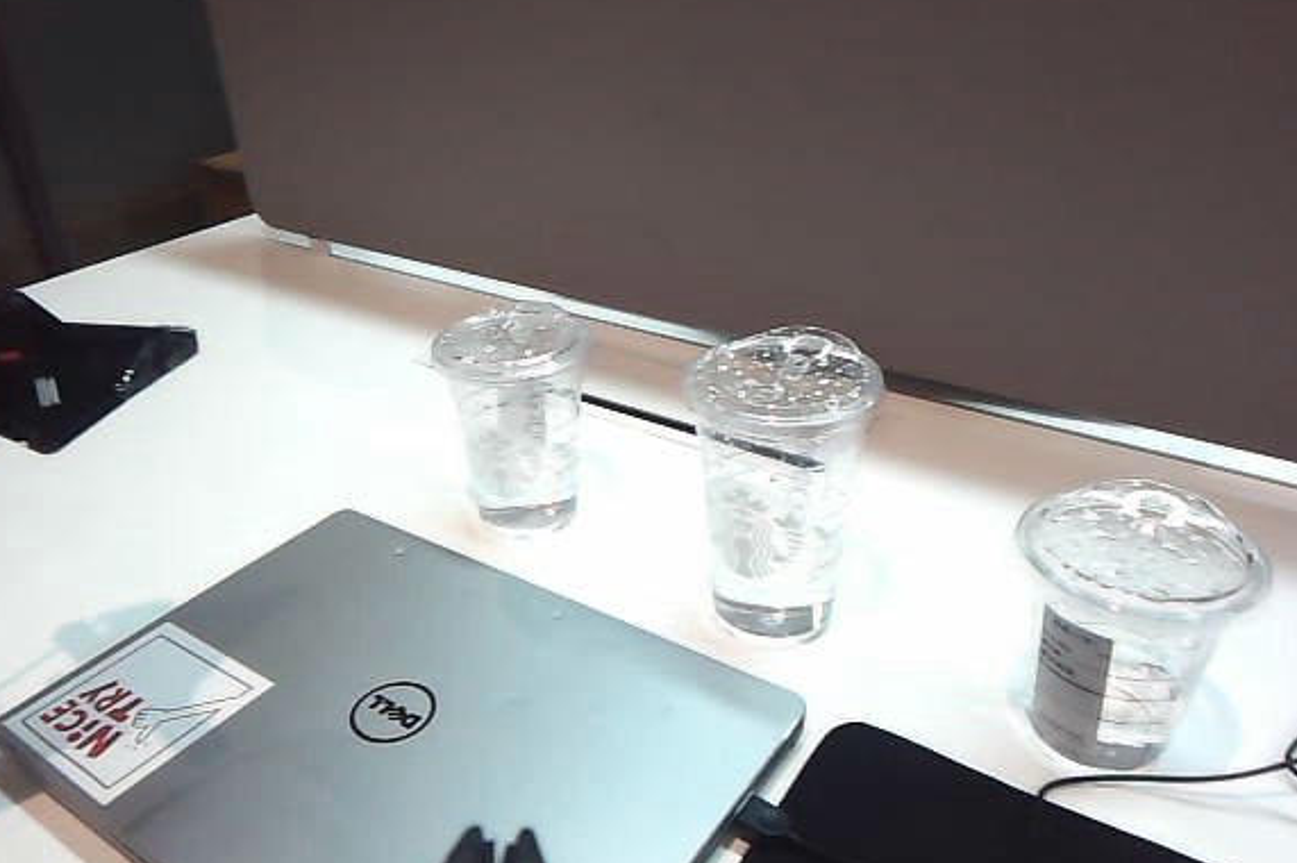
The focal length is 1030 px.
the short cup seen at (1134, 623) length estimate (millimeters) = 123
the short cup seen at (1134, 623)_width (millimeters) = 87
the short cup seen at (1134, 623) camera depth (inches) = 16.2
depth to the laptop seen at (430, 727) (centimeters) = 48.0
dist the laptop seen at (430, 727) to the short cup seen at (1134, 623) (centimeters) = 30.4
